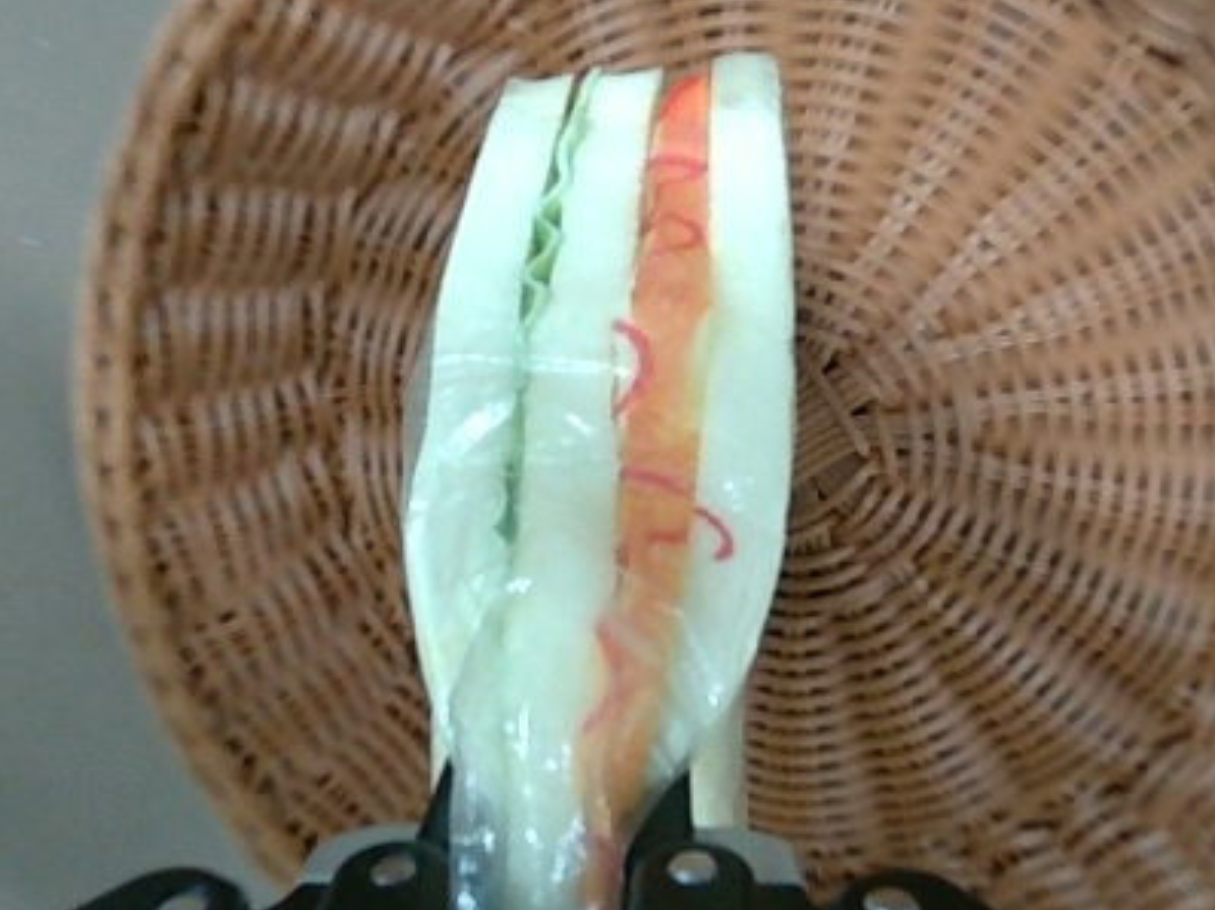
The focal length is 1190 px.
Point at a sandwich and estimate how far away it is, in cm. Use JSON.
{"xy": [605, 471], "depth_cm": 14.9}
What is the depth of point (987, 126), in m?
0.245
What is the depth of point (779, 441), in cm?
15.6
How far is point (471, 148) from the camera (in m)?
0.266
